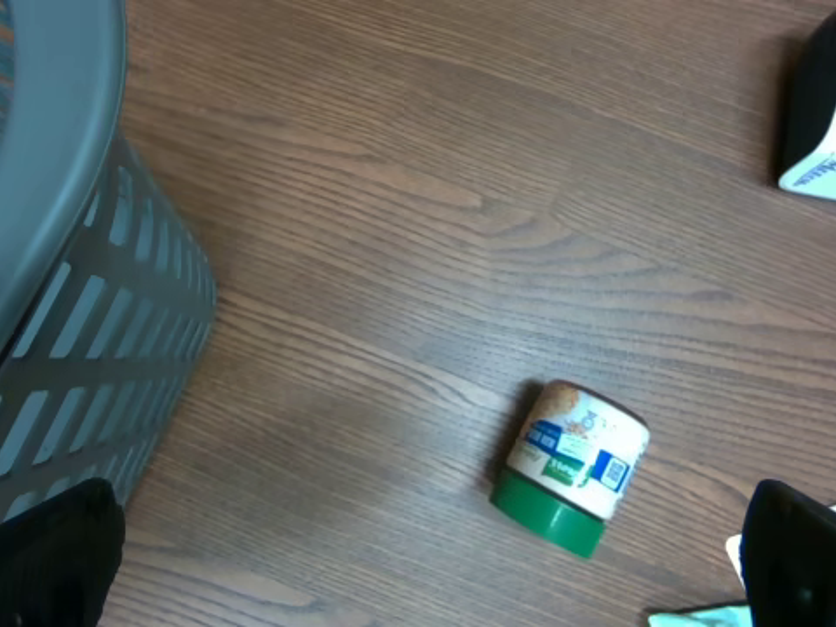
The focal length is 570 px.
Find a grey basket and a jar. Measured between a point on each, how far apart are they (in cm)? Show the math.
Grey basket: pixel (30, 284), depth ≈ 9.9 cm
Jar: pixel (580, 446), depth ≈ 30.9 cm
Offset in the image plane ≈ 17.9 cm
Depth offset = 30.9 - 9.9 = 21.0 cm
Total distance = √(offset in the image plane² + depth offset²) = √(17.9² + 21.0²) = 27.6 cm
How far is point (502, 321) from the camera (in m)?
0.38
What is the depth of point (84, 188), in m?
0.10
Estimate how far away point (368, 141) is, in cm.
39.0
